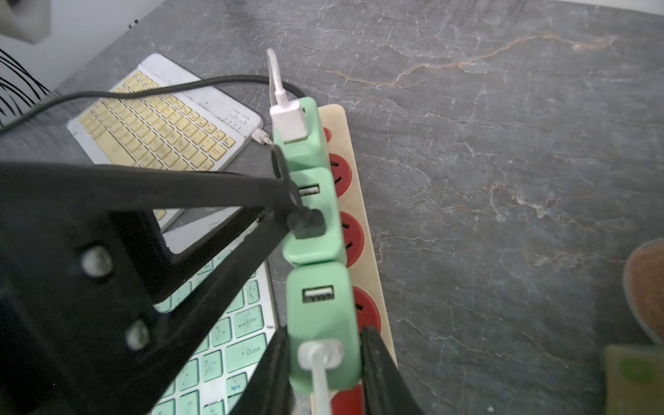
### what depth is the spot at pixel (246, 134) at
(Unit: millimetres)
233 mm

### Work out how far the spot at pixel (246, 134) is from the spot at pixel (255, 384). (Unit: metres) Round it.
0.21 m

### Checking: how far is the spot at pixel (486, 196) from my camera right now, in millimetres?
169 mm

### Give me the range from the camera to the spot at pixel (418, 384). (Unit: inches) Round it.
5 in

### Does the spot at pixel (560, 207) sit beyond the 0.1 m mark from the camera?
Yes

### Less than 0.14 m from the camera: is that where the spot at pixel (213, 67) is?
No

